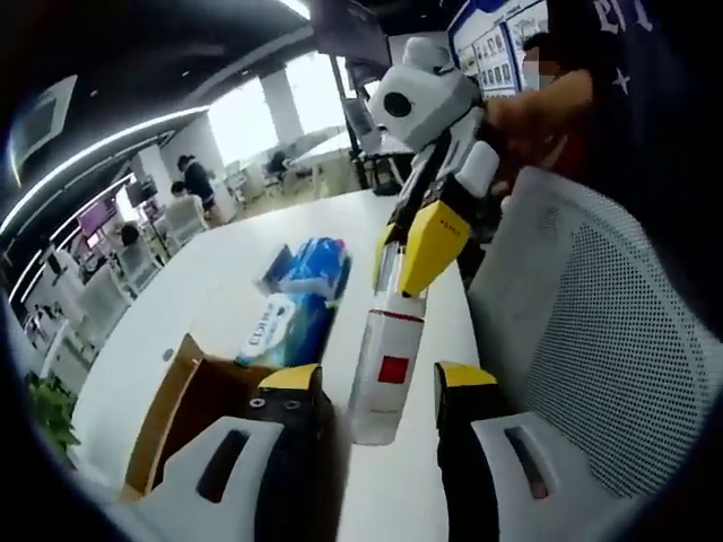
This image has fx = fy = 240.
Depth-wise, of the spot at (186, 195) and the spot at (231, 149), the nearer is the spot at (186, 195).
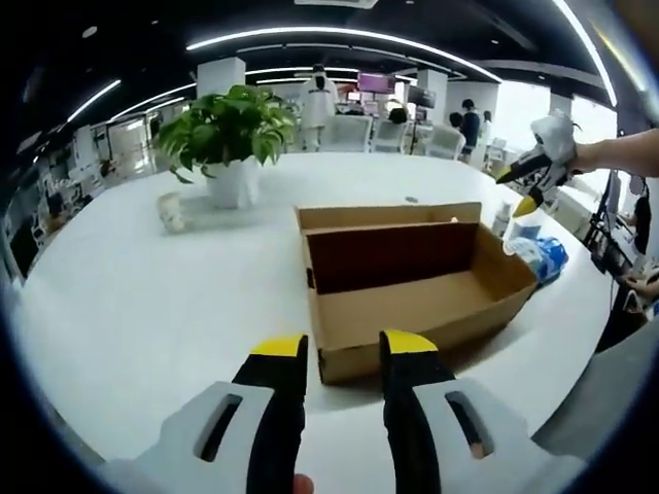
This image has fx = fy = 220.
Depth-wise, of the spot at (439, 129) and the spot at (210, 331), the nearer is the spot at (210, 331).
